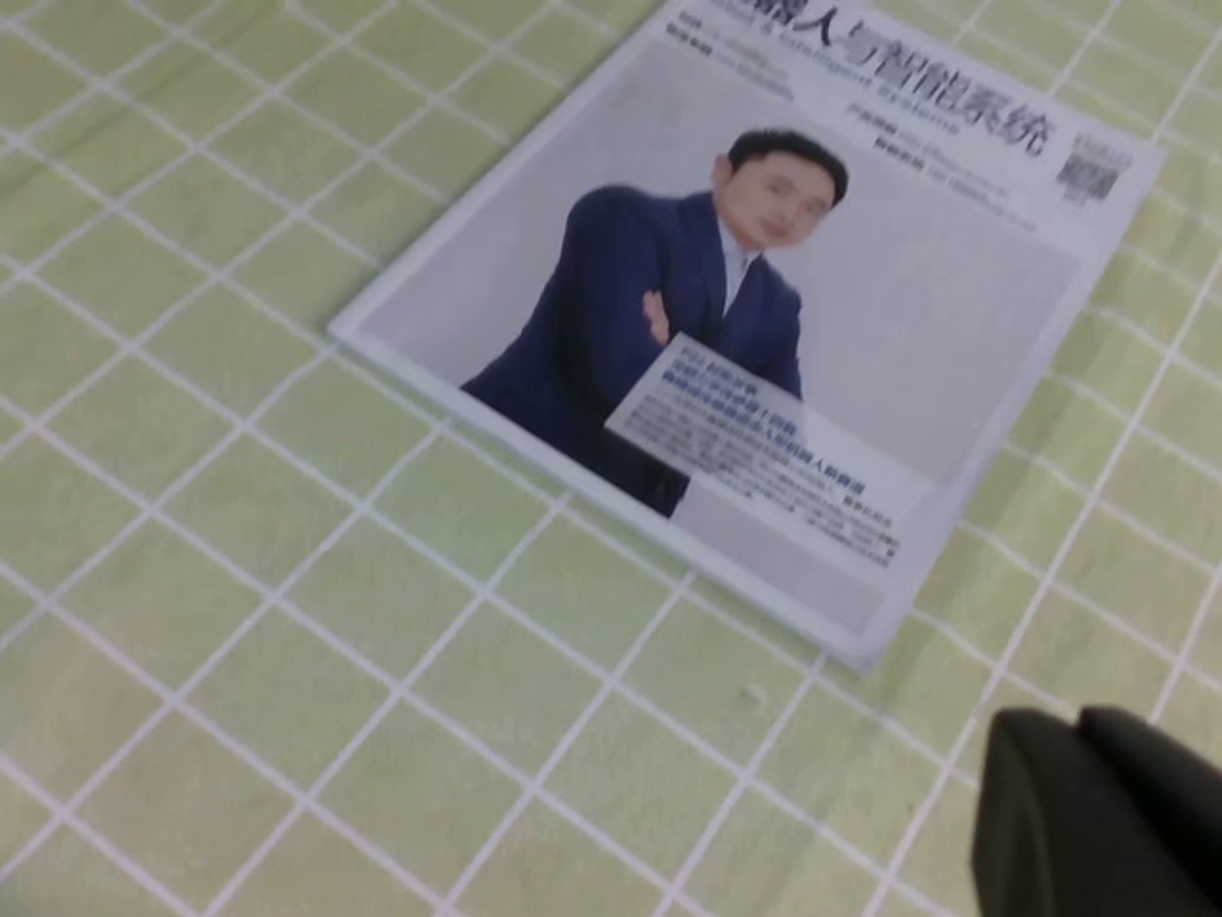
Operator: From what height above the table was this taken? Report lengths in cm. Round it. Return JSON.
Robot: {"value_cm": 33}
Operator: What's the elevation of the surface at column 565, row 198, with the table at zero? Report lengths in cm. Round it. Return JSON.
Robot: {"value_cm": 0}
